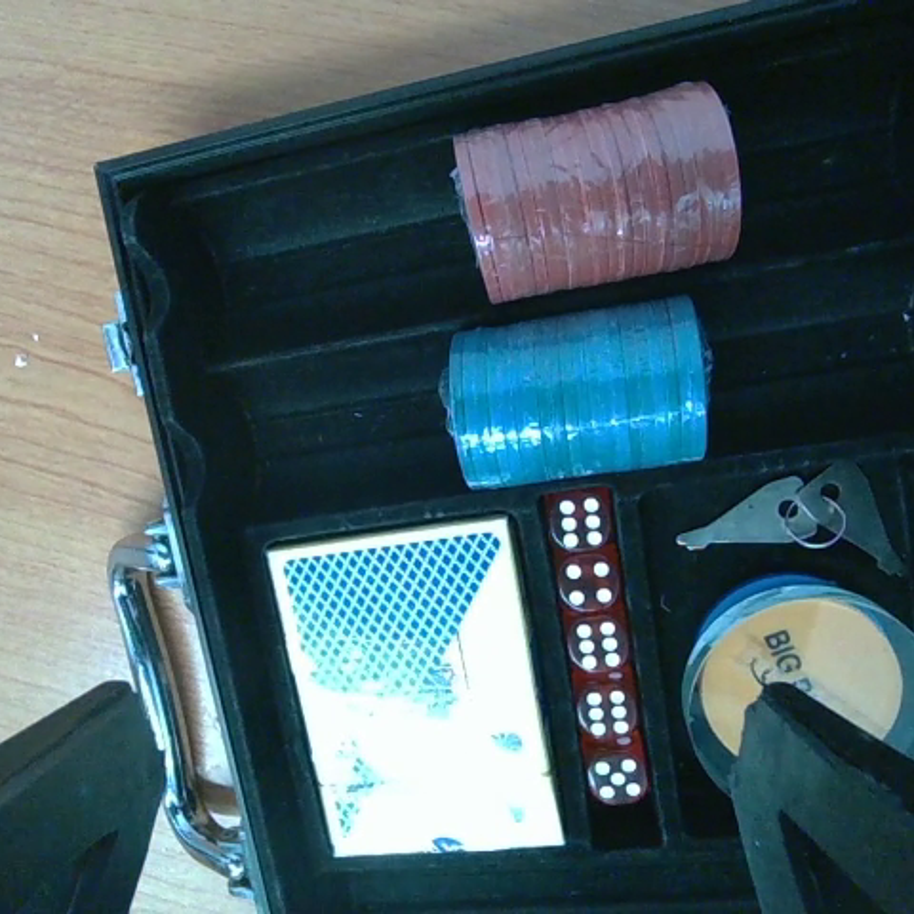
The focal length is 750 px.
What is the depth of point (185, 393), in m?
0.18
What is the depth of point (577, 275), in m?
0.16
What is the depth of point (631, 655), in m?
0.19
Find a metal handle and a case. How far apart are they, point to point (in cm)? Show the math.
Metal handle: pixel (139, 560), depth ≈ 21.9 cm
Case: pixel (296, 271), depth ≈ 20.0 cm
Offset in the image plane ≈ 9.4 cm
Depth offset = 21.9 − 20.0 = 1.9 cm
Distance = √(offset in the image plane² + depth offset²) = √(9.4² + 1.9²) = 9.6 cm
